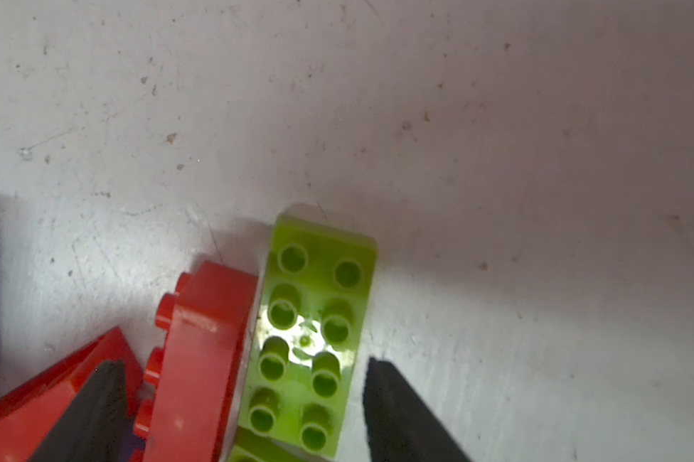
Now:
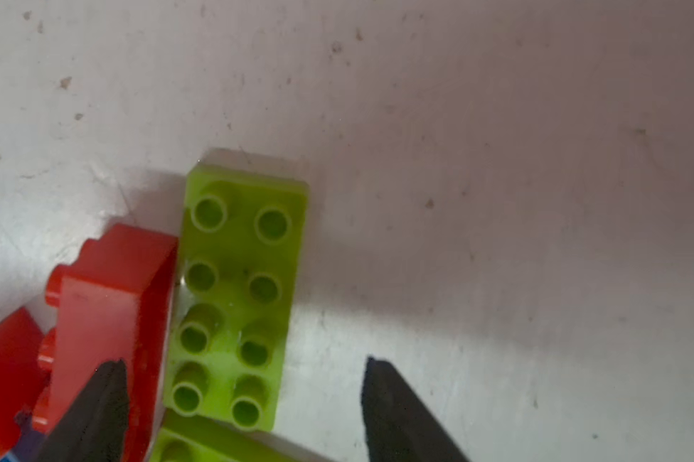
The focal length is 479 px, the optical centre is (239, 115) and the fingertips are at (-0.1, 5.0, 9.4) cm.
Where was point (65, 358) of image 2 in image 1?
[169, 375]
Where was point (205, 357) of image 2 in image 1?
[280, 385]
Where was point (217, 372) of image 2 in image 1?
[288, 399]
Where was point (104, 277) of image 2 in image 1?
[205, 307]
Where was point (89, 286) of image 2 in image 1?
[193, 313]
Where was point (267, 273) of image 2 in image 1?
[339, 316]
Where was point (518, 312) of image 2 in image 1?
[561, 369]
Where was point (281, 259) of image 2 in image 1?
[353, 304]
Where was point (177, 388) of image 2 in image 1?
[253, 410]
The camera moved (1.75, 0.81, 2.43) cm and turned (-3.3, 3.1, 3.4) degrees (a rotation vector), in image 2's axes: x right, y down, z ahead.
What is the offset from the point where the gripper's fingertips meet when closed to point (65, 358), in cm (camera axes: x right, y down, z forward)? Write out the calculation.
In image 1: (169, 375)
Lens distortion: small
Corrected for the turn = (169, 375) rotated by (3.3, -3.1, -3.4) degrees = (159, 347)
Shift in x = 159 - 65 = 94 px
Pixels from centre = 159 - 239 = -80 px
Depth = (focal length · move right - pixels from centre · move ahead) / shift = (479 · 1.75 - (-80) · 2.43) / 94 = (838.25 - (-194.4)) / 94 = 1032.65 / 94 = 11.0 cm
Right of the camera ≈ -4.0 cm
Down from the camera ≈ 5.2 cm
From the fingertips = (right, down, depth) - fingertips = (-4.0, 5.2, 11.0) - (-0.1, 5.0, 9.4) = (-3.9, 0.2, 1.6) cm
Between the fingers? maybe
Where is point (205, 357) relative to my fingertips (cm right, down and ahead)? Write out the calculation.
In image 1: (280, 385)
Lens distortion: small
Corrected for the turn = (280, 385) rotated by (3.3, -3.1, -3.4) degrees = (268, 347)
Shift in x = 268 - 205 = 63 px
Pixels from centre = 268 - 239 = 29 px
Depth = (focal length · move right - pixels from centre · move ahead) / shift = (479 · 1.75 - 29 · 2.43) / 63 = (838.25 - 70.47) / 63 = 767.78 / 63 = 12.2 cm
Right of the camera ≈ -0.8 cm
Down from the camera ≈ 5.8 cm
From the fingertips = (right, down, depth) - fingertips = (-0.8, 5.8, 12.2) - (-0.1, 5.0, 9.4) = (-0.7, 0.8, 2.8) cm
Between the fingers? no
